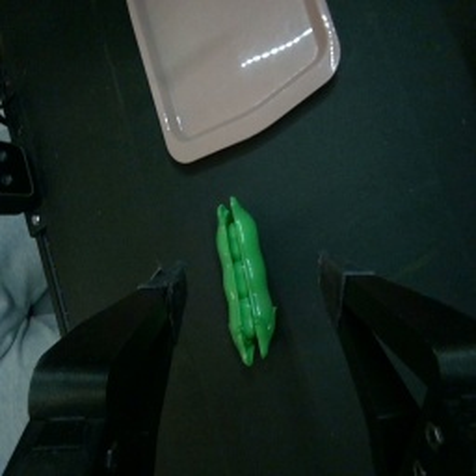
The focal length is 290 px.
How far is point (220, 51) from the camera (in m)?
0.249
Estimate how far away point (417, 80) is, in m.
0.218
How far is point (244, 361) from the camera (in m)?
0.222
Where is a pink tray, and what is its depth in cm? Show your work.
Location: (220, 73)
Edge pixels: (151, 83), (334, 33)
Apparent size = sqrt((334 - 151)**2 + (83 - 33)**2) = 190 px
True size ~ 15.6 cm
Distance = focal length * true size / apparent size = 290 * 15.6 / 190 = 23.8 cm
